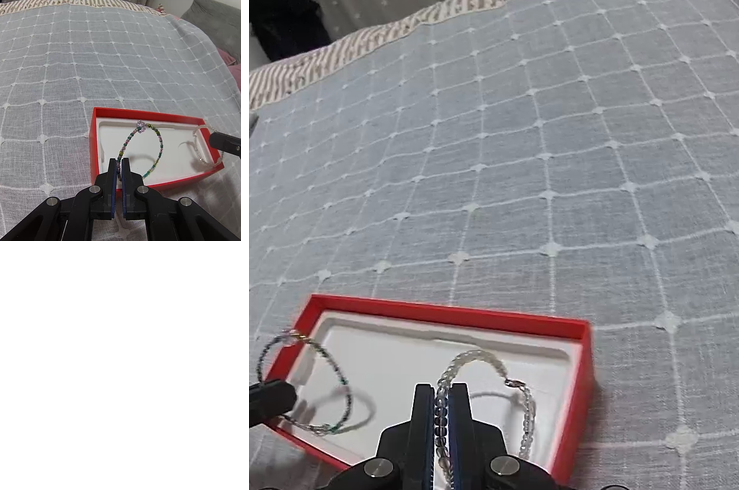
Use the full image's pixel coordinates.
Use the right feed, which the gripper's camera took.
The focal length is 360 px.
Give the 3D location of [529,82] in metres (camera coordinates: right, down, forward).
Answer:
(0.054, -0.224, 0.465)

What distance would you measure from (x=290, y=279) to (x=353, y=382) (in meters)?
0.224

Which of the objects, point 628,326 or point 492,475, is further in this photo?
point 628,326

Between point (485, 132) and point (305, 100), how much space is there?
1.701 feet

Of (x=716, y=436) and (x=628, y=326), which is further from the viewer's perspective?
(x=628, y=326)

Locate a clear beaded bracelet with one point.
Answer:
(526,410)

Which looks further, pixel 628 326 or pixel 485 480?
pixel 628 326

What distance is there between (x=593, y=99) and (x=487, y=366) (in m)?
0.358

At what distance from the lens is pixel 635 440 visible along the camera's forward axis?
0.505 feet

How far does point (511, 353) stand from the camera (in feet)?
0.552

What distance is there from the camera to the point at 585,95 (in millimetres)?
413

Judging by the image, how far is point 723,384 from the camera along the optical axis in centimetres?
15.7

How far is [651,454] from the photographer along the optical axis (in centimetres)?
14.6

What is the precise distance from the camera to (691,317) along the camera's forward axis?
0.633 feet

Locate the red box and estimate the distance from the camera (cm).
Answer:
(576, 370), 13.9 cm

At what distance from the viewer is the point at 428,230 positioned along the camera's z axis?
33.0cm

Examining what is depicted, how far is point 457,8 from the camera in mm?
615

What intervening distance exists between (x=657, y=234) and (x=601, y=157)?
11.8 cm

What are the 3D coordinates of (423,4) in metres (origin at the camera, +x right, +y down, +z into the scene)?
(-0.375, -1.560, 1.922)
